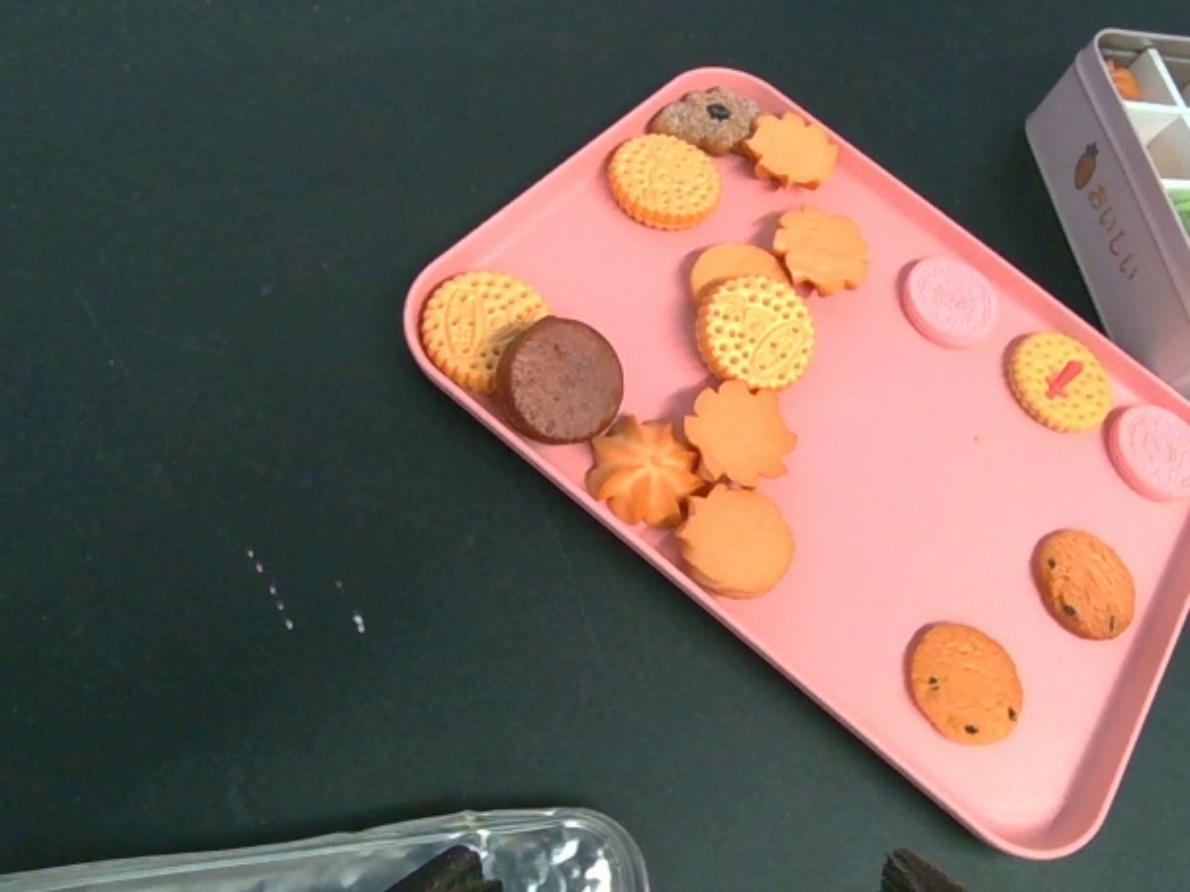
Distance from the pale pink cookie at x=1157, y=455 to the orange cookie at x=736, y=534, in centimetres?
It's about 20.1 cm.
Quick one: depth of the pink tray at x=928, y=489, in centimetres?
33.6 cm, roughly.
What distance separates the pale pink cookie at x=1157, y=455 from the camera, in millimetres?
Estimated at 364 mm.
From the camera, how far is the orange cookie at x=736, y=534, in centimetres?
29.1 cm from the camera.
